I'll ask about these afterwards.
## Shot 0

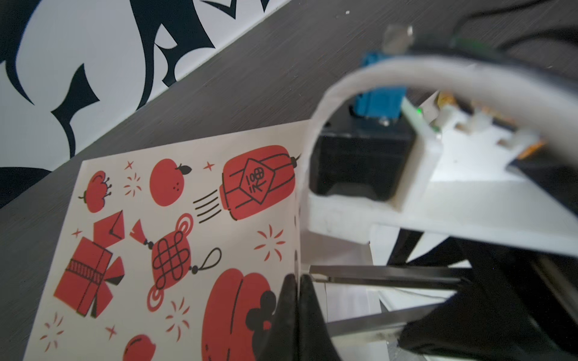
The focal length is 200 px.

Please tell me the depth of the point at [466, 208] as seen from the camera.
Somewhere near 2.8 inches.
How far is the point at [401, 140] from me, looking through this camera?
The depth is 2.4 inches.
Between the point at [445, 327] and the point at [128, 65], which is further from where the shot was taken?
It's the point at [128, 65].
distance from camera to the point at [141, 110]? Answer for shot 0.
Maybe 14.2 inches.
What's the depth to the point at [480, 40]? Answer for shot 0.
Roughly 11.9 inches from the viewpoint.
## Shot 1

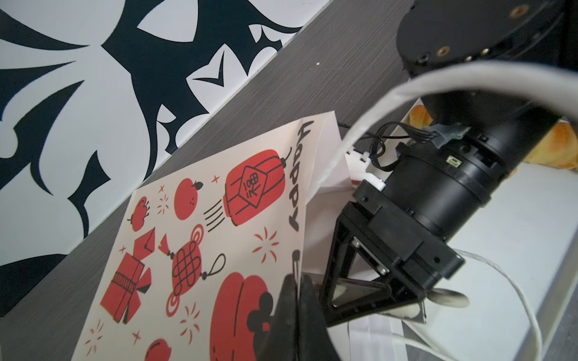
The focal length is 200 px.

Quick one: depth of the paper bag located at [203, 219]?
Roughly 6.5 inches from the viewpoint.
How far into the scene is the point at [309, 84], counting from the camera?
About 15.9 inches from the camera.
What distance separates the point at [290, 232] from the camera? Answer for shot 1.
About 4.4 inches.
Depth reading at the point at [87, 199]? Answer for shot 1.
About 14.8 inches from the camera.
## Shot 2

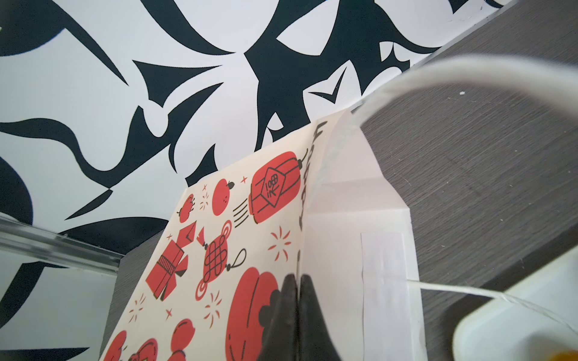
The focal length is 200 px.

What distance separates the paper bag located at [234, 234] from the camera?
Depth: 6.5 inches.
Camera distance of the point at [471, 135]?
Its depth is about 11.2 inches.
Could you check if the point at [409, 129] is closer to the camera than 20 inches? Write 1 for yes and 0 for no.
1
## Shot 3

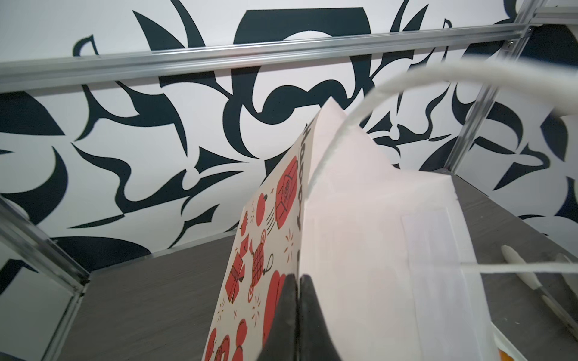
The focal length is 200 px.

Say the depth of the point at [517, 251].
It's 19.6 inches away.
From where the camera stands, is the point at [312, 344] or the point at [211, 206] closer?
It's the point at [312, 344].
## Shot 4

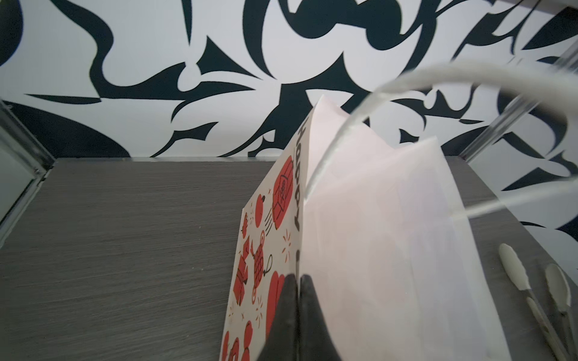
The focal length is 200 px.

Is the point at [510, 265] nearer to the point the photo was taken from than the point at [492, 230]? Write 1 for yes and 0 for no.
1
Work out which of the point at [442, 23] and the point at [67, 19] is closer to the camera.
It looks like the point at [67, 19] is nearer.
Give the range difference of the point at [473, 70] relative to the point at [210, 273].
The point at [473, 70] sits 6.2 inches further back.
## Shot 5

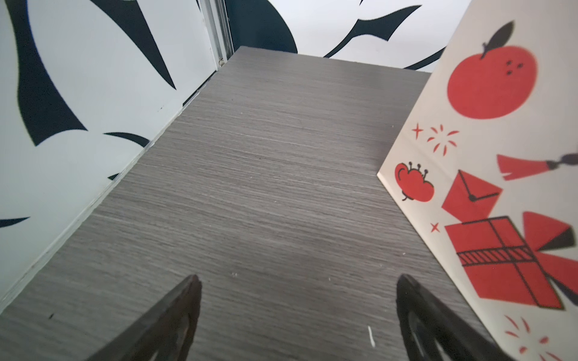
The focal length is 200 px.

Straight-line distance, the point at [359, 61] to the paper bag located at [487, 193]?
That's roughly 13.9 inches.
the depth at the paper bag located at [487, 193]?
I'd estimate 4.8 inches.
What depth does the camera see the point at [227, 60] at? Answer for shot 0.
Estimated at 14.6 inches.
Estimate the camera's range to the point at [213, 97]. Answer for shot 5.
Its depth is about 11.5 inches.
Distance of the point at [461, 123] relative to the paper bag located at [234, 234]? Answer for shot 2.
Around 13.7 inches.
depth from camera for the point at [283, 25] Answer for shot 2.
Estimated at 12.4 inches.
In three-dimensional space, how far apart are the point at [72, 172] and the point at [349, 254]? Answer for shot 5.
I'd say 11.9 inches.
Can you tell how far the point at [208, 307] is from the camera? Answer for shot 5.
Maybe 5.5 inches.
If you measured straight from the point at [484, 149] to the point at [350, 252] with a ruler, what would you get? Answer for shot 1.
Looks like 4.1 inches.
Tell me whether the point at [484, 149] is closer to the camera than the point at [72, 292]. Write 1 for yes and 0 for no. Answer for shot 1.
1
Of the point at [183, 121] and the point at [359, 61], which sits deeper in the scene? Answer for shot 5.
Probably the point at [359, 61].
